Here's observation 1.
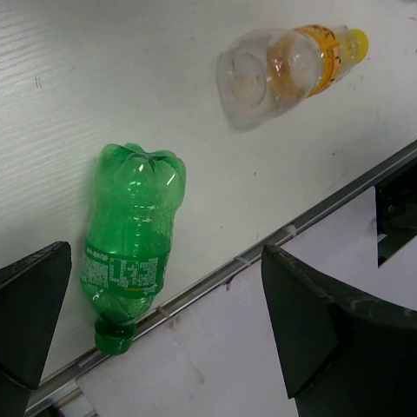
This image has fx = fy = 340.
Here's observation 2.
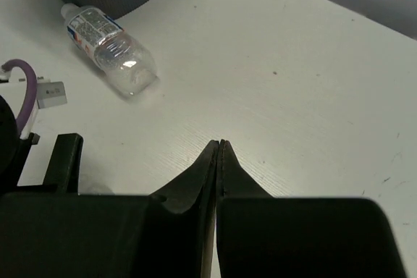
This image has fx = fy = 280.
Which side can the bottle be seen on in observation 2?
left
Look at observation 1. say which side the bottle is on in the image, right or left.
left
